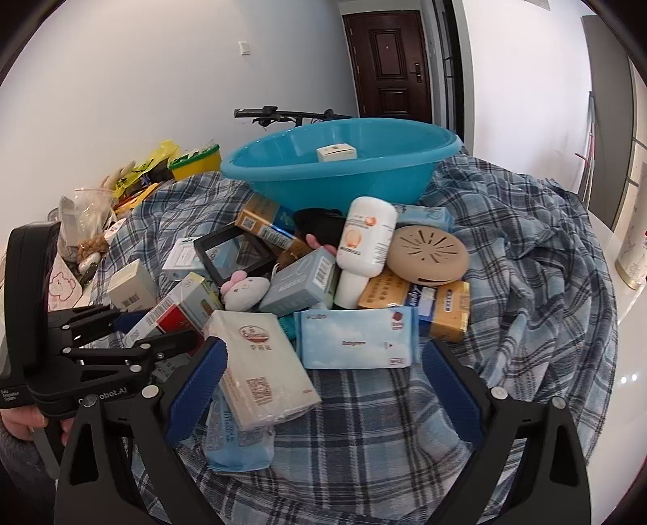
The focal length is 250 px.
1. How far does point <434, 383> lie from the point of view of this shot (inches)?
3.5 in
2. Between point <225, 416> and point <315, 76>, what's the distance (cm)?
258.8 cm
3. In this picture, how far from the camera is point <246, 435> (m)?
0.123 m
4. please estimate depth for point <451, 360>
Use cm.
8.3 cm
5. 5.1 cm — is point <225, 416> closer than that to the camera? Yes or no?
no
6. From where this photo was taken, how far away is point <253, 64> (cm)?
105.8 cm
